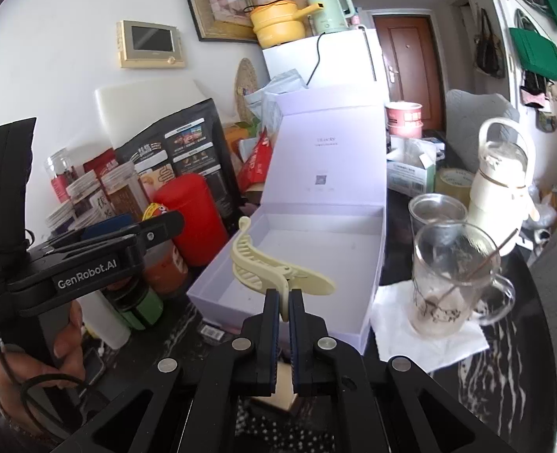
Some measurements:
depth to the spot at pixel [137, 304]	304 mm
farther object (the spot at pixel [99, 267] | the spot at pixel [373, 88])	the spot at pixel [373, 88]
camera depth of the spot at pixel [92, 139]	380 mm
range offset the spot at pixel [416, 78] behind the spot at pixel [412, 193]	2263 mm
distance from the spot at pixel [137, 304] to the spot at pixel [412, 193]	538 mm
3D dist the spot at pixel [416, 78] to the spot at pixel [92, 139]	3982 mm
